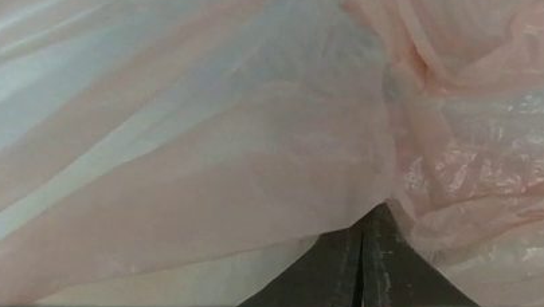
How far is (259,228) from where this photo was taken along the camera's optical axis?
161 mm

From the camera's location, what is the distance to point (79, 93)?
16.6 centimetres

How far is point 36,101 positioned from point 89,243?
0.135 ft

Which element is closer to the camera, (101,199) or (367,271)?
(367,271)

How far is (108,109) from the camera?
0.165 metres

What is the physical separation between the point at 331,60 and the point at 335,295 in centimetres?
9.4

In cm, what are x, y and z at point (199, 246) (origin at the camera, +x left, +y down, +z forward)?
(1.9, 2.5, 16.1)

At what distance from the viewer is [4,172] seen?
0.539ft

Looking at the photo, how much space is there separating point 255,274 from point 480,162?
0.071 meters

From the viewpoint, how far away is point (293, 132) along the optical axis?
6.49 inches

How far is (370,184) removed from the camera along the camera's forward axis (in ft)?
0.525

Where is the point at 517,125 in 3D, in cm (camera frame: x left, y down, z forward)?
(-7.3, -0.8, 16.4)

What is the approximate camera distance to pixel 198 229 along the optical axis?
0.161 metres

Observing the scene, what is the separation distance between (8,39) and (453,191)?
13.0cm

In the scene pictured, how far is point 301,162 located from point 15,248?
0.252ft

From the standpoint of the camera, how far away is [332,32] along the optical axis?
0.548 feet

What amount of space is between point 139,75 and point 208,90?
0.062ft

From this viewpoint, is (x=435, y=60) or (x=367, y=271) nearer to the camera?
(x=367, y=271)

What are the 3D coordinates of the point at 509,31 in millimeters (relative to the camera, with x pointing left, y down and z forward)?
(-71, -37, 165)

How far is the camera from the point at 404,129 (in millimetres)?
163
